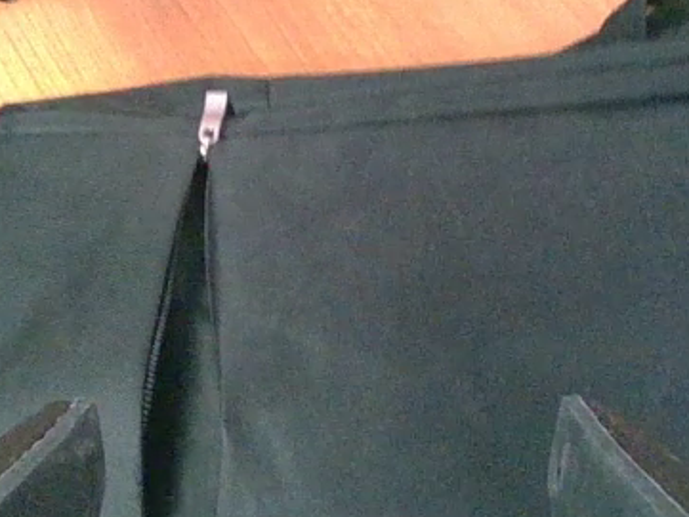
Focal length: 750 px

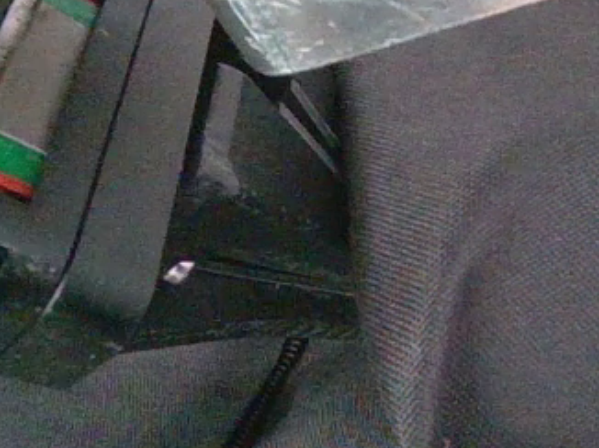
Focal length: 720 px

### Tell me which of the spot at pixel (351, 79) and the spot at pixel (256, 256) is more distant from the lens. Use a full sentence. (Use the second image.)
Between the spot at pixel (351, 79) and the spot at pixel (256, 256), the more distant from the lens is the spot at pixel (351, 79).

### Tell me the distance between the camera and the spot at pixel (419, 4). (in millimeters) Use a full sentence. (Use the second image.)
The camera is separated from the spot at pixel (419, 4) by 66 mm.

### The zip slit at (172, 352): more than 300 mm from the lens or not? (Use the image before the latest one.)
No

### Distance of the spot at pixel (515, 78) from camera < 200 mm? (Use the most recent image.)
Yes

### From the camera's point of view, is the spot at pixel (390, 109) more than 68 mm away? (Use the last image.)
Yes

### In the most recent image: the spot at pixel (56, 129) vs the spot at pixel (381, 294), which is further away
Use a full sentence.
As for the spot at pixel (56, 129) and the spot at pixel (381, 294), the farther away is the spot at pixel (381, 294).

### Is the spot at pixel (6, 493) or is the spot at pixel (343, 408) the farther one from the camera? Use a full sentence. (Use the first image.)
In terms of distance to the camera, between the spot at pixel (6, 493) and the spot at pixel (343, 408) the larger belongs to the spot at pixel (343, 408).

